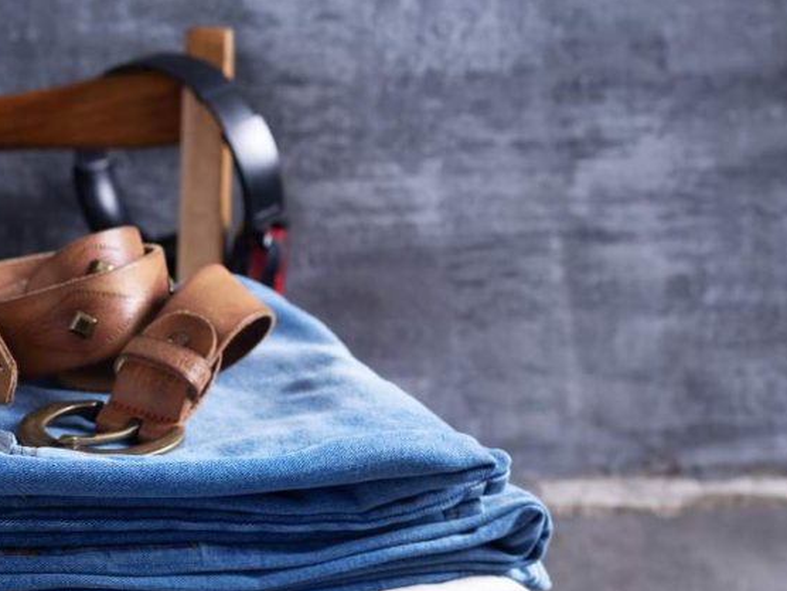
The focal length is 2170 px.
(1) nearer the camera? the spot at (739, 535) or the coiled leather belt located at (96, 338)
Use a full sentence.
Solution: Comparing how far the spot at (739, 535) and the coiled leather belt located at (96, 338) are from the camera, the nearer is the coiled leather belt located at (96, 338).
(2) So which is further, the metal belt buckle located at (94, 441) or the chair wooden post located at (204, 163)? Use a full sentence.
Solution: In this photo, of the metal belt buckle located at (94, 441) and the chair wooden post located at (204, 163), the more distant one is the chair wooden post.
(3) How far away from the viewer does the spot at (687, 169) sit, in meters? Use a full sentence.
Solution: The spot at (687, 169) appears at a camera distance of 1.43 metres.
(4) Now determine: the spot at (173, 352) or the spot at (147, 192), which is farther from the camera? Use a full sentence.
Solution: Of the spot at (173, 352) and the spot at (147, 192), the one with the larger depth is the spot at (147, 192).
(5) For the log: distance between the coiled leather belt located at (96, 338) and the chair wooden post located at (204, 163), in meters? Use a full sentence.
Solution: The coiled leather belt located at (96, 338) and the chair wooden post located at (204, 163) are 0.33 metres apart.
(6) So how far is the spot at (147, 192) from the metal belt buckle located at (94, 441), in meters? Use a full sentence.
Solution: Taking depth into account, the spot at (147, 192) and the metal belt buckle located at (94, 441) are 0.51 metres apart.
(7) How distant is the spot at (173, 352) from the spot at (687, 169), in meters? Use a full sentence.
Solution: The spot at (687, 169) and the spot at (173, 352) sit about 0.59 metres from each other.
